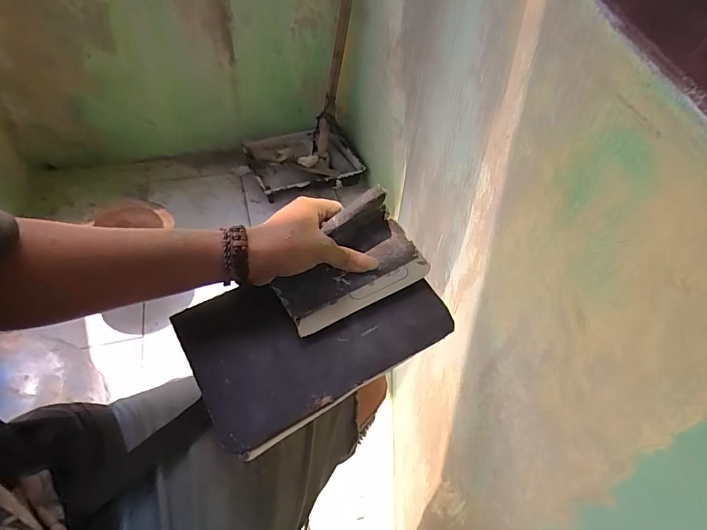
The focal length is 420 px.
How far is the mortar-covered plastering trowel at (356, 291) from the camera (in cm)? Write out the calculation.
Opposite edges: (278, 299), (402, 228)
Actual span ~ 13.3 cm
Span in the image = sqrt((402 - 278)**2 + (299 - 228)**2) = 143 px
Depth = focal length * actual span / span in the image = 420 * 13.3 / 143 = 39.1 cm
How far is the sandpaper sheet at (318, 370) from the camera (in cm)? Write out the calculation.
Opposite edges: (202, 397), (429, 284)
Actual span ~ 22.9 cm
Span in the image = sqrt((429 - 202)**2 + (397 - 284)**2) = 254 px
Depth = focal length * actual span / span in the image = 420 * 22.9 / 254 = 37.9 cm
